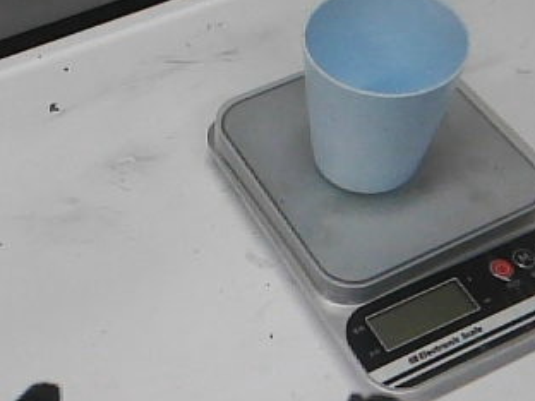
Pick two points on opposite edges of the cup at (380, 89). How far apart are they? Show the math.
Real span: about 6.6 cm
Opposite edges: (306, 89), (451, 89)
Span in the image = 451 - 306 = 145 px
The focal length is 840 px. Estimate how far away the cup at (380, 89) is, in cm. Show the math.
Distance = focal length * real span / span in the image = 840 * 6.6 / 145 = 38.2 cm
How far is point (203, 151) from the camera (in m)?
0.513
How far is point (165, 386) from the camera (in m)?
0.420
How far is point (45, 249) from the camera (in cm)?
47.2
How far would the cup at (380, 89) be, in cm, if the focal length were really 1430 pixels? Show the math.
Distance = focal length * real span / span in the image = 1430 * 6.6 / 145 = 65.1 cm
